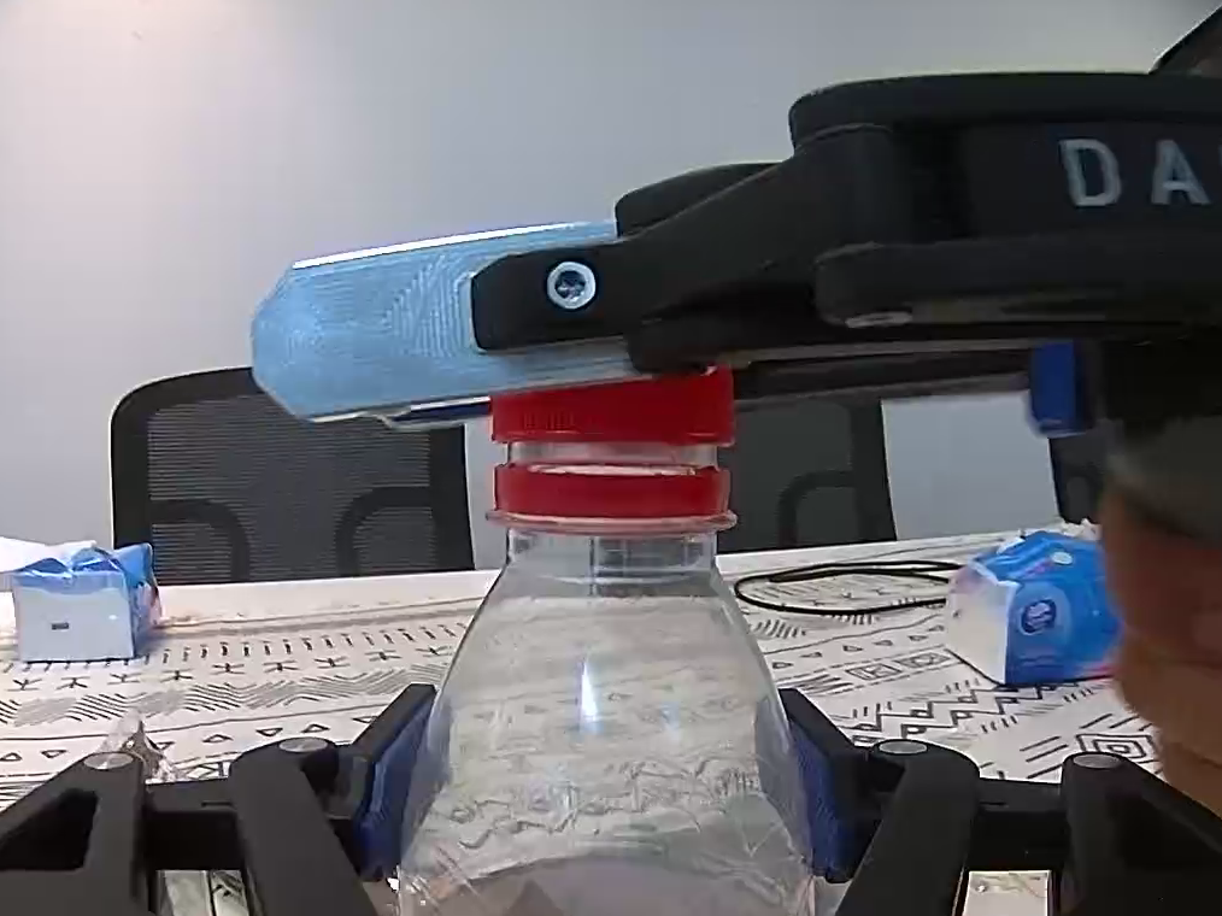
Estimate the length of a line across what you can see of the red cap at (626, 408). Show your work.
Physical span ≈ 3.2 cm
Opposite edges: (490, 412), (732, 405)
Apparent span = √((732 - 490)² + (412 - 405)²) = 242 px
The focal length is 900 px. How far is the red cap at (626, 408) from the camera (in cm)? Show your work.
Distance = focal length × physical span / apparent span = 900 × 3.2 / 242 = 11.9 cm
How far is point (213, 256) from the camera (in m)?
1.657
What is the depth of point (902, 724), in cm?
49.2
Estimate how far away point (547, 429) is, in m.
0.113
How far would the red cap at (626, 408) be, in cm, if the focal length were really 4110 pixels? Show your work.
Distance = focal length × physical span / apparent span = 4110 × 3.2 / 242 = 54.3 cm
